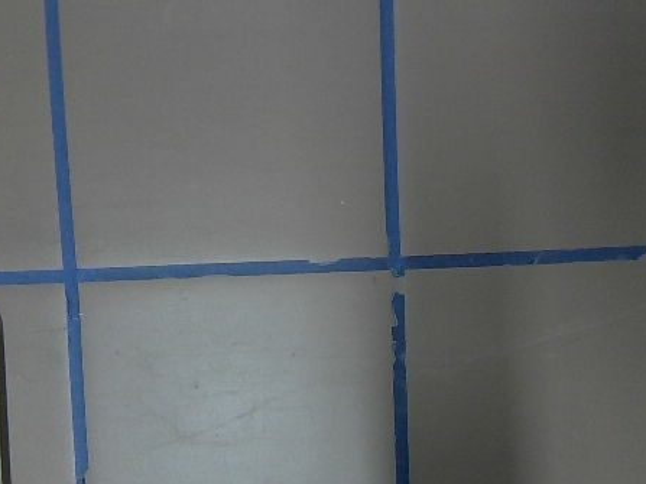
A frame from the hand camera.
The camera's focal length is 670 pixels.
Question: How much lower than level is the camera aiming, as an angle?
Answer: approximately 88°

